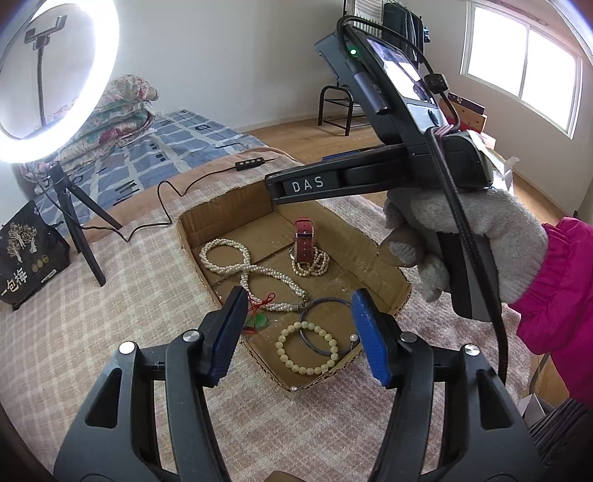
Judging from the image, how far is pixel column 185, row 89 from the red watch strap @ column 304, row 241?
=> Approximately 148.2 cm.
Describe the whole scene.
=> A gloved hand holds a black gripper device marked DAS in a room with a wooden floor and a bright window. A cardboard box of jewellery sits on a checked cloth, with another gripper's jaws in the foreground. A glowing ring light on a tripod stands to the left, near a bed with folded bedding.
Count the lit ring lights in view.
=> One ring light.
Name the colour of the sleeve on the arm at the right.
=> The sleeve is bright pink.
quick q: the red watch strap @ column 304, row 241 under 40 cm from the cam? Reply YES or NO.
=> YES.
